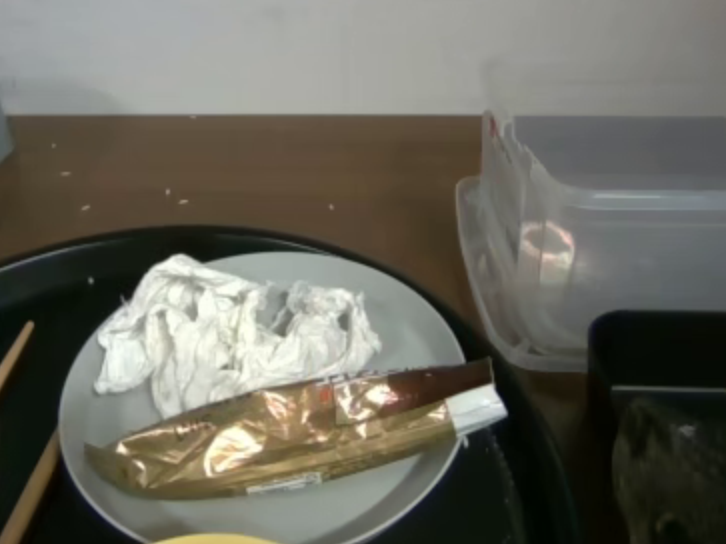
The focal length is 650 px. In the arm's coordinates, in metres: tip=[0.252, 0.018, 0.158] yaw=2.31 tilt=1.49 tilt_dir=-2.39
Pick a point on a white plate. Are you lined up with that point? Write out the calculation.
White plate: pixel (319, 519)
Spot straight below the gripper: below the picture
Offset right in the picture: about 0.000 m
Offset up in the picture: about 0.096 m
Picture right, in the arm's axes = (cos(yaw), sin(yaw)) = (cos(2.31), sin(2.31)) = (-0.674, 0.739)
Picture up, in the arm's axes = (-sin(yaw), cos(yaw)) = (-0.739, -0.674)
Move = offset right * picture right + offset up * picture up = 0.000 * (-0.674, 0.739) + 0.096 * (-0.739, -0.674) = (-0.071, -0.065) m
New position = tip + move = (0.252, 0.018) + (-0.071, -0.065) = (0.181, -0.047) m
Distance to move = sqrt((-0.071)^2 + (-0.065)^2) = 0.096 m
Lined up (within 0.02 m)? 0.096 >= 0.02, so no
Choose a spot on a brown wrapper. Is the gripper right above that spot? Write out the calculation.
Brown wrapper: pixel (293, 435)
Spot straight below the gripper: below the picture
Offset right in the picture: about -0.010 m
Offset up in the picture: about 0.114 m
Picture right, in the arm's axes = (cos(yaw), sin(yaw)) = (cos(2.31), sin(2.31)) = (-0.674, 0.739)
Picture up, in the arm's axes = (-sin(yaw), cos(yaw)) = (-0.739, -0.674)
Move = offset right * picture right + offset up * picture up = -0.010 * (-0.674, 0.739) + 0.114 * (-0.739, -0.674) = (-0.078, -0.084) m
New position = tip + move = (0.252, 0.018) + (-0.078, -0.084) = (0.174, -0.066) m
Distance to move = sqrt((-0.078)^2 + (-0.084)^2) = 0.115 m
Lined up (within 0.02 m)? 0.115 >= 0.02, so no
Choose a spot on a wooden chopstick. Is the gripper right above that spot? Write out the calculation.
Wooden chopstick: pixel (9, 361)
Spot straight below the gripper: below the picture
Offset right in the picture: about -0.161 m
Offset up in the picture: about 0.183 m
Picture right, in the arm's axes = (cos(yaw), sin(yaw)) = (cos(2.31), sin(2.31)) = (-0.674, 0.739)
Picture up, in the arm's axes = (-sin(yaw), cos(yaw)) = (-0.739, -0.674)
Move = offset right * picture right + offset up * picture up = -0.161 * (-0.674, 0.739) + 0.183 * (-0.739, -0.674) = (-0.027, -0.242) m
New position = tip + move = (0.252, 0.018) + (-0.027, -0.242) = (0.225, -0.224) m
Distance to move = sqrt((-0.027)^2 + (-0.242)^2) = 0.244 m
Lined up (within 0.02 m)? 0.244 >= 0.02, so no
